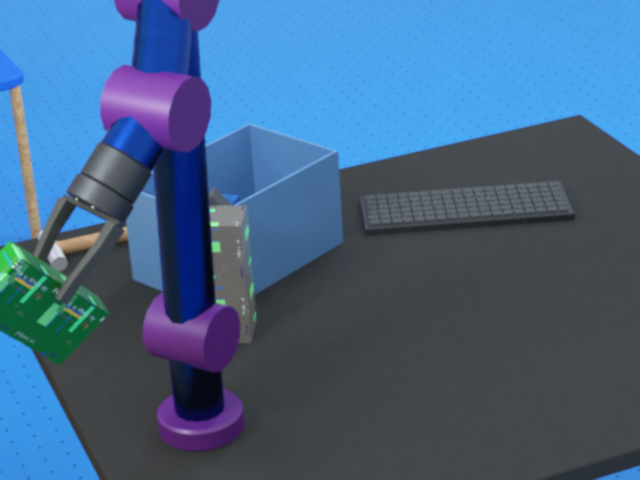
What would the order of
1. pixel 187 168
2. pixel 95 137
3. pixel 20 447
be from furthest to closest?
pixel 95 137 → pixel 20 447 → pixel 187 168

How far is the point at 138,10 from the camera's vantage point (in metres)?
2.128

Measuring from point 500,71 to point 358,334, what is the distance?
2.758 m

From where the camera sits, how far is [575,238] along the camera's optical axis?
2.887 meters

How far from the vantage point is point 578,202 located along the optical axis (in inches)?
118.27

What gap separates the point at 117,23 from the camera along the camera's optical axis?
19.166 feet

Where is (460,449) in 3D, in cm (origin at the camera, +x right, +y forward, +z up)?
(19.2, 236.2, -28.7)

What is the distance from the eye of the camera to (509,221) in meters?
2.939

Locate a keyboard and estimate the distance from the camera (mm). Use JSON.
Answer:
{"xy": [465, 208], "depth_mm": 2970}

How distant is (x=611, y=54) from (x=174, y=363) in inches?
128.83

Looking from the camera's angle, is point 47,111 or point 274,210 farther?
point 47,111

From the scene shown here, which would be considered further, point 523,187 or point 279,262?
point 523,187

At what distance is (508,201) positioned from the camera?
298.5cm

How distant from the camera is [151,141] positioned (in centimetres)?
205.7

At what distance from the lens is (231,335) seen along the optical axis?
7.757ft

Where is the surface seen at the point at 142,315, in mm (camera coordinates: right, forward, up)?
(-281, 2737, -120)

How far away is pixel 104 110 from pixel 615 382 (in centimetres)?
87.8

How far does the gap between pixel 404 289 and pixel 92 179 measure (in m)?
0.843
